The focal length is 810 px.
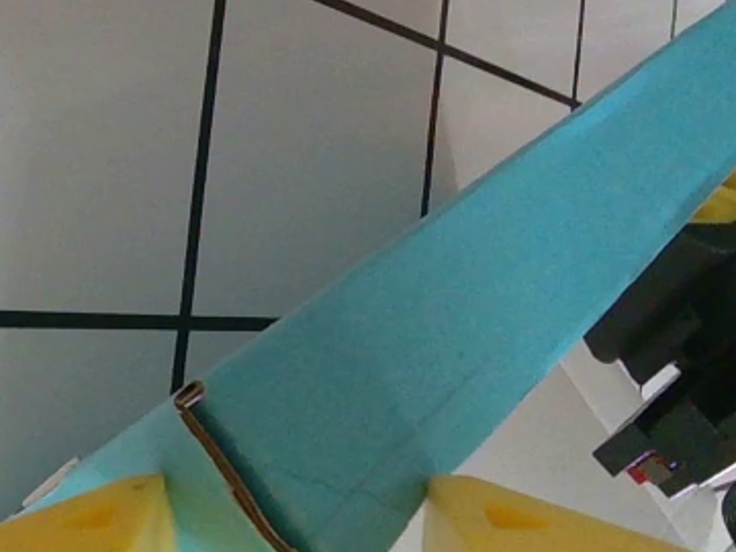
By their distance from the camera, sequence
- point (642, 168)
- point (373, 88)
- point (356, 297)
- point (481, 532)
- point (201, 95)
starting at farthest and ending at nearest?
point (373, 88)
point (201, 95)
point (642, 168)
point (356, 297)
point (481, 532)

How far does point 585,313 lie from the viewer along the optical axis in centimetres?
11.7

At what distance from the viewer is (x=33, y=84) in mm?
176

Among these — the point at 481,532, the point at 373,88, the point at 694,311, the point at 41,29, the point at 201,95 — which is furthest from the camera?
the point at 373,88

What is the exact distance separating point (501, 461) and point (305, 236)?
0.494ft

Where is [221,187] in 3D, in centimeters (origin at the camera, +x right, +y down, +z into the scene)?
(-4.1, -2.5, 22.0)

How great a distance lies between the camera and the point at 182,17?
20.4 centimetres

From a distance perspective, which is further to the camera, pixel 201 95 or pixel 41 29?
pixel 201 95

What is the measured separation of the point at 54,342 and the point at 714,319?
175mm

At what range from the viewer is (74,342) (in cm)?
19.1

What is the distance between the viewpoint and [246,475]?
0.282ft

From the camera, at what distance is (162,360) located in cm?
21.1

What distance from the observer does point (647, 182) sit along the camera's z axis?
0.448ft

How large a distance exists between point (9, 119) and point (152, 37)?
0.045 meters

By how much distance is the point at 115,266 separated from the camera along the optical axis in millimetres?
197

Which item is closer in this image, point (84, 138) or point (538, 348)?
point (538, 348)

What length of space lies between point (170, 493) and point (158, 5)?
0.480 feet

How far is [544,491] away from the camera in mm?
376

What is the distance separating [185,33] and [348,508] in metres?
0.154

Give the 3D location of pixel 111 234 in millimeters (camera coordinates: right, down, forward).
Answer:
(-64, -10, 195)

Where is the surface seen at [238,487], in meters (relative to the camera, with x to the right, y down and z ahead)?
(-0.014, 0.022, 0.086)

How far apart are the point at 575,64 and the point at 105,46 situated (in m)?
0.236
